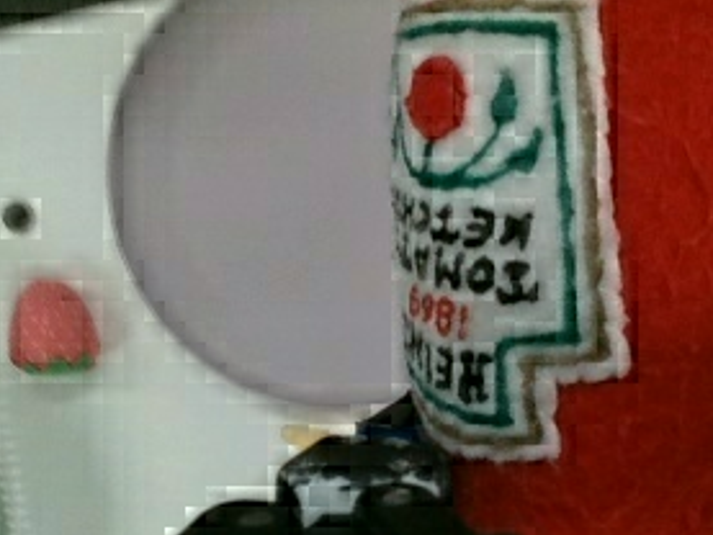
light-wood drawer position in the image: No light-wood drawer in this image.
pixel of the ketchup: column 691, row 291
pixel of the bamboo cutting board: Not found.
